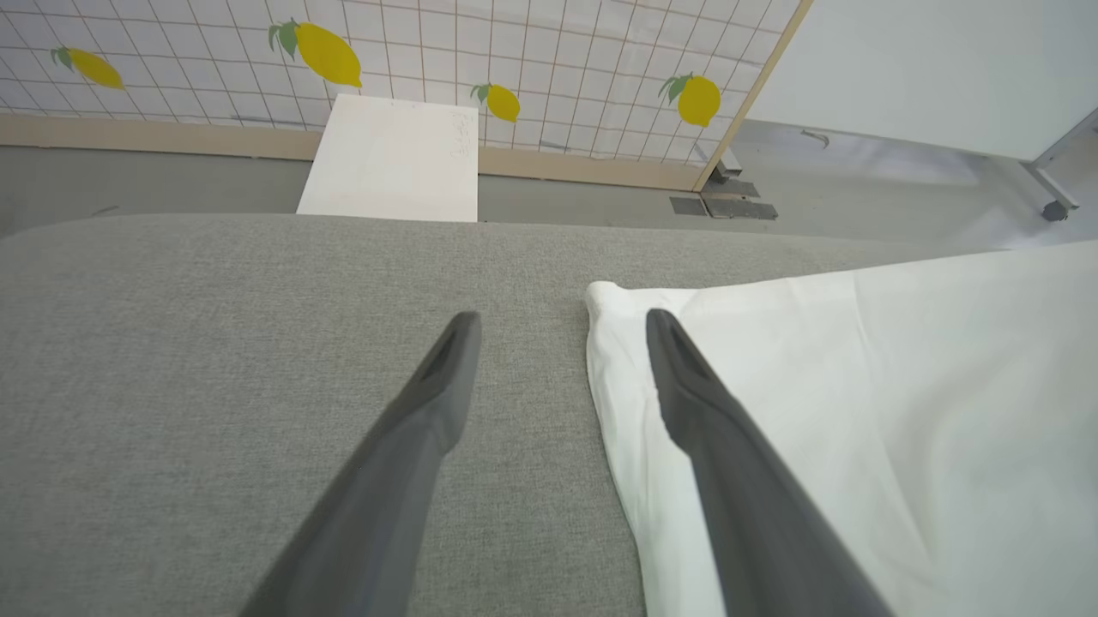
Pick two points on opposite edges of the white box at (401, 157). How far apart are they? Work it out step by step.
Actual size ≈ 22.4 cm
Opposite edges: (315, 153), (478, 162)
Size in pixels = sqrt((478 - 315)^2 + (162 - 153)^2) = 163 px
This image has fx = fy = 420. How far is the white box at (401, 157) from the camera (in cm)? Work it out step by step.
Distance = focal length * actual size / size in pixels = 420 * 22.4 / 163 = 57.7 cm
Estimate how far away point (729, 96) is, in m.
0.715
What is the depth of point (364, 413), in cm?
18.1
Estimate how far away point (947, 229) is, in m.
1.000
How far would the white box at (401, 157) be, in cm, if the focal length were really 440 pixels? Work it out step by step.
Distance = focal length * actual size / size in pixels = 440 * 22.4 / 163 = 60.5 cm
